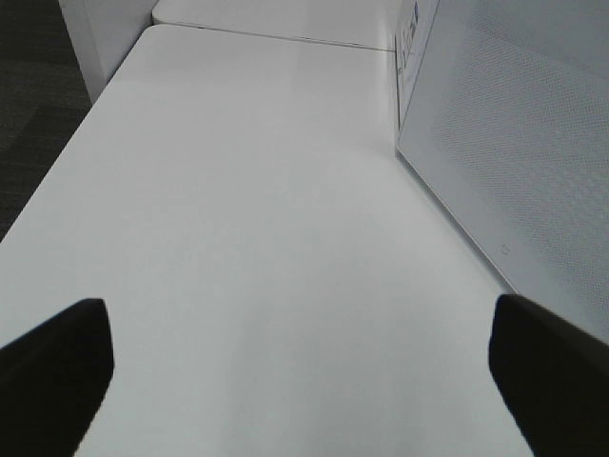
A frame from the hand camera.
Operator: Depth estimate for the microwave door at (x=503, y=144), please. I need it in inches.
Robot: 14.7 in
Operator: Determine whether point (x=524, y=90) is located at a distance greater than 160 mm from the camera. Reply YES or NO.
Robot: YES
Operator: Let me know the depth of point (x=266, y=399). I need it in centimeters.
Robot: 34.5 cm
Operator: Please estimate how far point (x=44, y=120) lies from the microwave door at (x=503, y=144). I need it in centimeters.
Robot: 159.9 cm
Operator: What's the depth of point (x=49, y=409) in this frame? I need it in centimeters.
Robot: 9.3 cm
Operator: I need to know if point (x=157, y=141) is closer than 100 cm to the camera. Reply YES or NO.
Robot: YES
